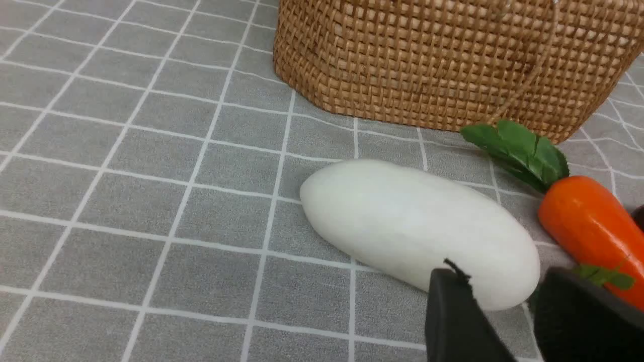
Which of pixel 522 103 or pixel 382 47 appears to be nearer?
pixel 382 47

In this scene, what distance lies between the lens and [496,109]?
0.332 m

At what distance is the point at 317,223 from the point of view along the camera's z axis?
24.6 cm

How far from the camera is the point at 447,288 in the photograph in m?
0.100

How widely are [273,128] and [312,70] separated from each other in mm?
51

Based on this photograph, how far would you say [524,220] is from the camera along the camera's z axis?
29.4cm

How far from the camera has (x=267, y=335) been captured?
211mm

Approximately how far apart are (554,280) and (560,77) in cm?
24.9

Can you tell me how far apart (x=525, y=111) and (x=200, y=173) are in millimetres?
234

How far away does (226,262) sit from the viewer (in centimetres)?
23.3

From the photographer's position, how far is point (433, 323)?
10.4 cm

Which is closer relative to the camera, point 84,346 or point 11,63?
point 84,346

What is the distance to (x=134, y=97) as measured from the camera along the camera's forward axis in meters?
0.307

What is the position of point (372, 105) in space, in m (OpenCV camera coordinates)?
(0.034, -0.059, 0.329)

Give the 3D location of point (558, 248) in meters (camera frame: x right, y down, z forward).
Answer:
(0.144, 0.038, 0.283)

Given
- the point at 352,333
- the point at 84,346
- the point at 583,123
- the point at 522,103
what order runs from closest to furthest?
the point at 84,346, the point at 352,333, the point at 522,103, the point at 583,123

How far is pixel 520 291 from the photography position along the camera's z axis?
227 millimetres

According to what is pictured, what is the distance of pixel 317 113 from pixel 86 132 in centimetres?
15.1

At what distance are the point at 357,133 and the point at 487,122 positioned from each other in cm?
9.9

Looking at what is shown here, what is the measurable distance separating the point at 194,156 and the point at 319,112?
0.100 meters

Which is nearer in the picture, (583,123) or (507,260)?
(507,260)

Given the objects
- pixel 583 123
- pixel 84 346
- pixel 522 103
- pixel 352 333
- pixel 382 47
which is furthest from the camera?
pixel 583 123

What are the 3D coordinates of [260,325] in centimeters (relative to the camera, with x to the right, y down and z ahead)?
(-3.0, 6.5, 21.3)
